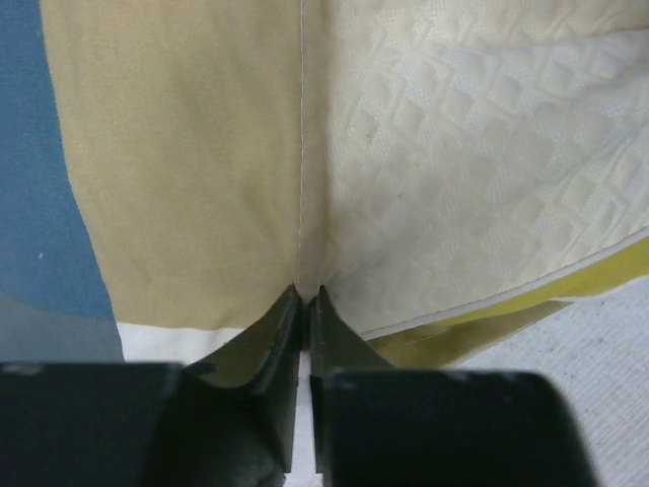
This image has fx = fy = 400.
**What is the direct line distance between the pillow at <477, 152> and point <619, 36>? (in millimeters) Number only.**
69

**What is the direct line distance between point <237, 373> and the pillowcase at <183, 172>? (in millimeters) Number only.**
117

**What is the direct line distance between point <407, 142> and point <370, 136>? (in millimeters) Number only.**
15

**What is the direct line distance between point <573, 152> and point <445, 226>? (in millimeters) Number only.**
58

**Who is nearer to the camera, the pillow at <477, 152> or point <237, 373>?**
point <237, 373>

